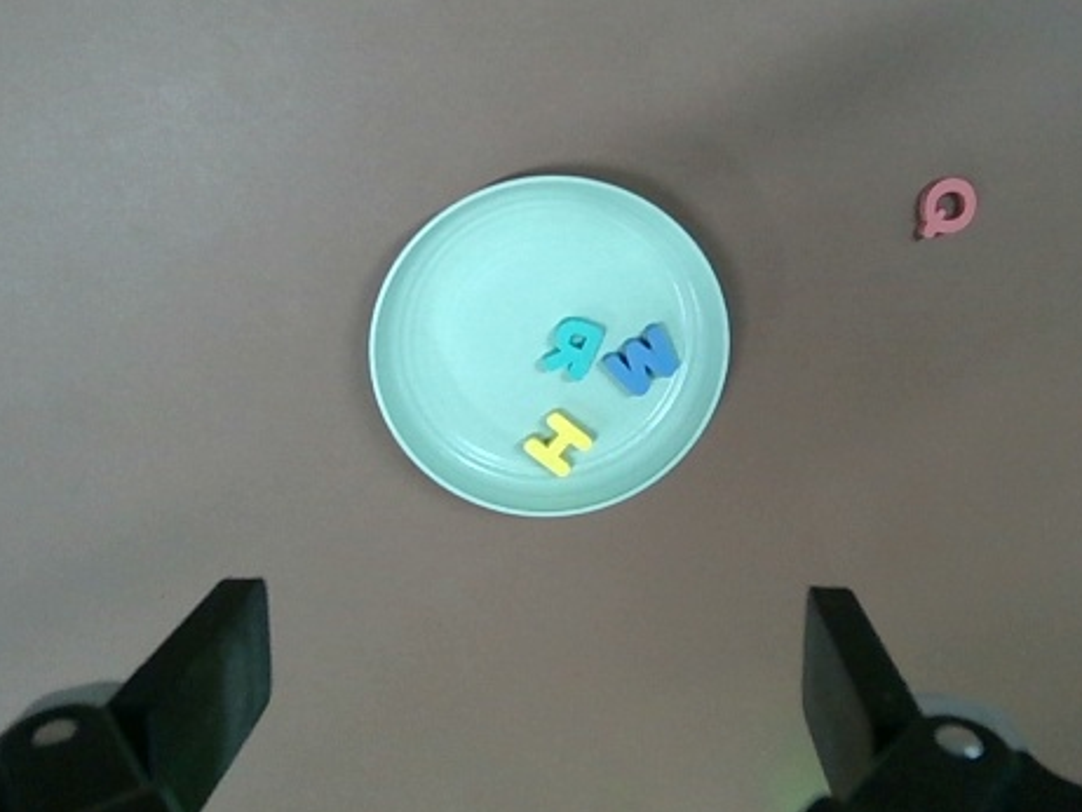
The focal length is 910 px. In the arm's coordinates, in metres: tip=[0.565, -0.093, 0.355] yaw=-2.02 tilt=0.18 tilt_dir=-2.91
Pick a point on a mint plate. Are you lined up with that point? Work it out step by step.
Mint plate: at (463, 327)
Spot straight below the gripper: (504, 258)
Gap right in the picture ≈ -0.025 m
Gap up in the picture ≈ -0.039 m
Picture right, in the arm's axes = (cos(yaw), sin(yaw)) = (cos(-2.02), sin(-2.02)) = (-0.434, -0.901)
Picture up, in the arm's axes = (-sin(yaw), cos(yaw)) = (0.901, -0.434)
Move = gap right · picture right + gap up · picture up = -0.025 · (-0.434, -0.901) + (-0.039) · (0.901, -0.434) = (-0.024, 0.039) m
Goal = tip + move = (0.565, -0.093) + (-0.024, 0.039) = (0.541, -0.054) m
Length of the move = √((-0.024)² + 0.039²) = 0.046 m
Lined up (within 0.02 m)? 0.046 ≥ 0.02, so no
